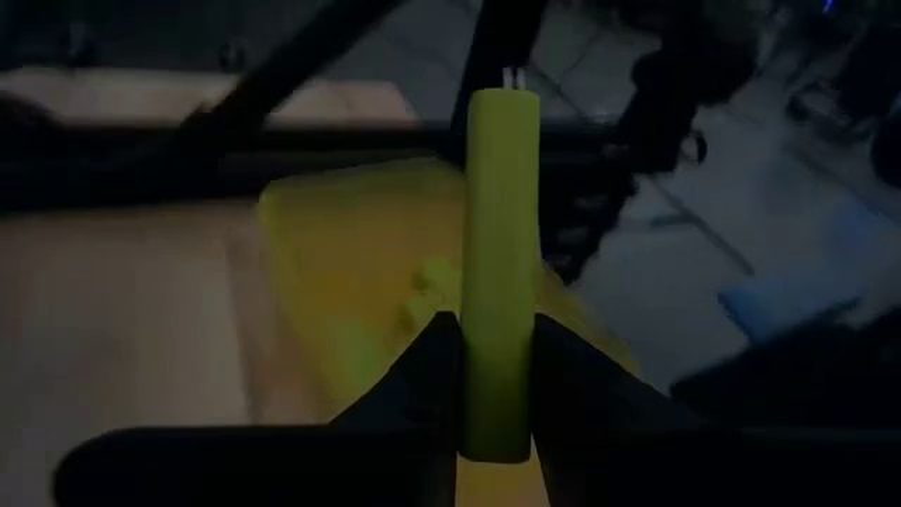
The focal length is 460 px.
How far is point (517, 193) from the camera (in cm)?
9.0
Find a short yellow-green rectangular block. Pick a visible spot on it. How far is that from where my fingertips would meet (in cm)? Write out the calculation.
Where the fingertips would meet: pixel (495, 337), depth ≈ 11.0 cm
Short yellow-green rectangular block: pixel (500, 269), depth ≈ 8.8 cm
Forward = object depth - fingertip depth = 8.8 - 11.0 = -2.2 cm
Right of the fingertips ≈ -0.1 cm
Down from the fingertips ≈ -1.7 cm
Total distance = √(forward² + right² + down²) = √((-2.2)² + (-0.1)² + (-1.7)²) = 2.8 cm
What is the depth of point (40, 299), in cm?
23.3
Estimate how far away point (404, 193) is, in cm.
28.5
